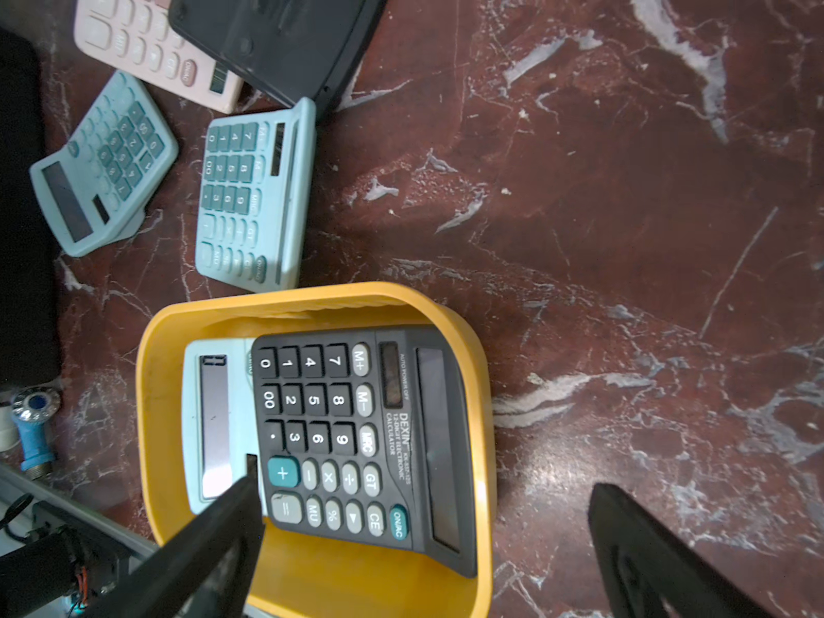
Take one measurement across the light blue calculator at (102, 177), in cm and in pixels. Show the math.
Real size ~ 15.1 cm
Edges: (53, 233), (160, 113)
Size in the image = sqrt((160 - 53)**2 + (233 - 113)**2) = 161 px
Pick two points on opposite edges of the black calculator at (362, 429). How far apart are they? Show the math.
Real size ~ 11.7 cm
Edges: (355, 329), (372, 544)
Size in the image = sqrt((372 - 355)**2 + (544 - 329)**2) = 216 px
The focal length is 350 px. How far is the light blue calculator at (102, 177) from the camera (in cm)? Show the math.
Distance = focal length * real size / size in the image = 350 * 15.1 / 161 = 32.8 cm
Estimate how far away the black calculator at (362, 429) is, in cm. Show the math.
Distance = focal length * real size / size in the image = 350 * 11.7 / 216 = 19.0 cm
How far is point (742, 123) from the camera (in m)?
0.156
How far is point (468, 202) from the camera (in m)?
0.210
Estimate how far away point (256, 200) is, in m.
0.247
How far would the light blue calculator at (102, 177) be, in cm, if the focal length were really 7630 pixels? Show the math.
Distance = focal length * real size / size in the image = 7630 * 15.1 / 161 = 715.6 cm
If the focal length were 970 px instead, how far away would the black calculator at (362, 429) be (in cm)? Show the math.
Distance = focal length * real size / size in the image = 970 * 11.7 / 216 = 52.5 cm
